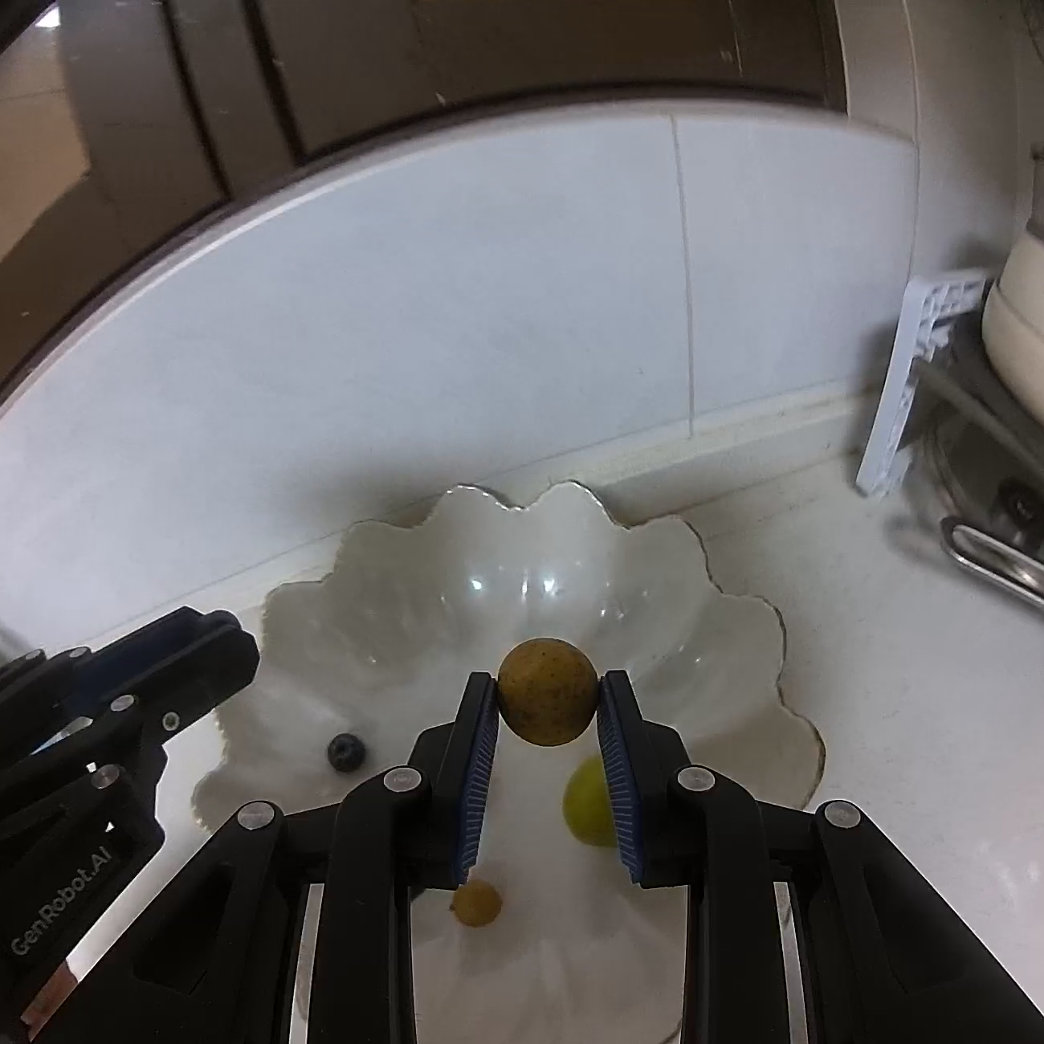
The brown speckled fruit at pixel <546, 679>, as compared with the white scalloped bowl at pixel <372, 650>, is found further to the right in the image.
the depth move for the brown speckled fruit at pixel <546, 679> to reach the white scalloped bowl at pixel <372, 650>, relative to the camera, is farther
In the photo, the dark berry at pixel <345, 752> appears, relative to the brown speckled fruit at pixel <546, 679>, more to the left.
If the robot picked up the white scalloped bowl at pixel <372, 650>, it would carry it to the yellow fruit at pixel <586, 802> by moving it to the right in the frame.
Judged by distance to the camera, the dark berry at pixel <345, 752> versus the brown speckled fruit at pixel <546, 679> is farther.
Camera depth of the yellow fruit at pixel <586, 802> relative to the white scalloped bowl at pixel <372, 650>: closer.
